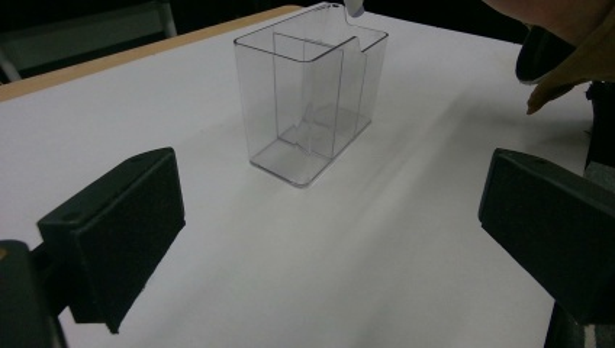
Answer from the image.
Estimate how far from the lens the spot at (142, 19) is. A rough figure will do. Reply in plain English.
The picture puts the spot at (142, 19) at a depth of 168 cm.
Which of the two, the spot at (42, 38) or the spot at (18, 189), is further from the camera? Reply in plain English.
In terms of distance to the camera, between the spot at (42, 38) and the spot at (18, 189) the larger belongs to the spot at (42, 38).
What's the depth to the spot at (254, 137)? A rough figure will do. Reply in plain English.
The camera depth at the spot at (254, 137) is 25 cm.
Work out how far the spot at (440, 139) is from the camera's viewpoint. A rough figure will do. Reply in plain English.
The camera's distance to the spot at (440, 139) comes out to 30 cm.
